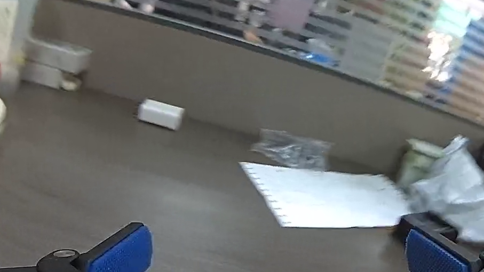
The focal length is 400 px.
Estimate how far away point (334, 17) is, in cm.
54.8
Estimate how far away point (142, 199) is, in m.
0.329
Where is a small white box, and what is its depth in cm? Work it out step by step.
Location: (150, 111)
Edge pixels: (138, 107), (181, 120)
Apparent size = √((181 - 138)² + (120 - 107)²) = 45 px
True size ≈ 5.8 cm
Distance from the camera = focal length × true size / apparent size = 400 × 5.8 / 45 = 51.6 cm
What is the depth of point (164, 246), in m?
0.282
